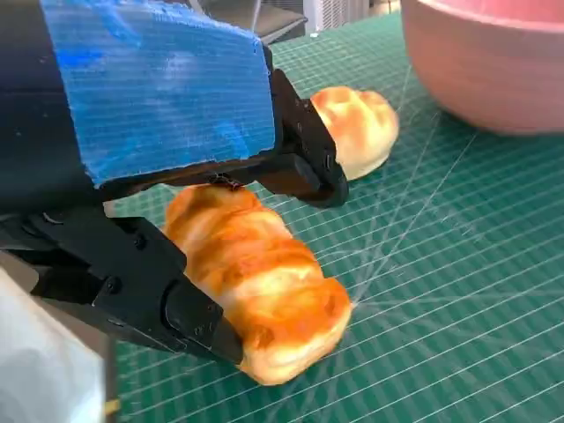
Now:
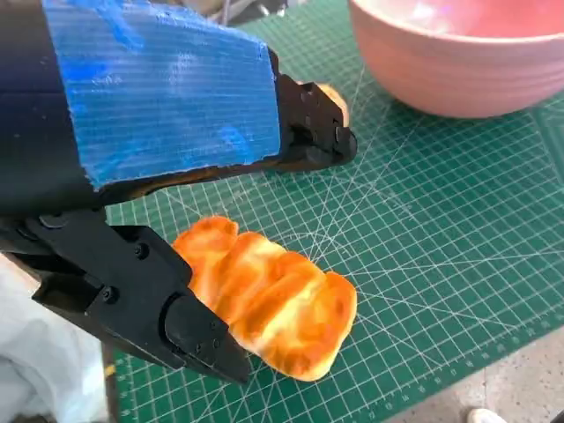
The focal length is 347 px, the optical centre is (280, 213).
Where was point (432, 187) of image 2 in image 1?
[492, 207]
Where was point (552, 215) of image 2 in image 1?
out of view
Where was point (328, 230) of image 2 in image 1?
[377, 249]
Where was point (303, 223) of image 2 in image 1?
[348, 240]
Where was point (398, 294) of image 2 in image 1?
[467, 327]
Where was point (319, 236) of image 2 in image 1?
[368, 255]
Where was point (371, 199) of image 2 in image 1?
[422, 218]
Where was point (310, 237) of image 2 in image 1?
[358, 256]
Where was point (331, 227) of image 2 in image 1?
[381, 246]
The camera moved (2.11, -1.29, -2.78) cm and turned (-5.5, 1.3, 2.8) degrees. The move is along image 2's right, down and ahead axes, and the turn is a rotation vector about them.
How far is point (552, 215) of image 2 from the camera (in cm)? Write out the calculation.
Match in image 1: out of view, so can't triangulate
Estimated depth ≈ 22.2 cm
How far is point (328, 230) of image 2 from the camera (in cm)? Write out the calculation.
Match in image 1: (377, 249)
Lens distortion: small
With the camera's turn undone = (377, 249) rotated by (5.5, -1.3, -2.8) degrees = (369, 211)
Parallax in x = 369 − 328 = 41 px
Pixels from centre = 369 − 280 = 89 px
Depth = (focal length × move right − pixels from centre × move ahead) ÷ parallax = (347 × 2.11 − 89 × (-2.78)) ÷ 41 = (732.17 − (-247.42)) ÷ 41 = 979.59 ÷ 41 = 23.9 cm
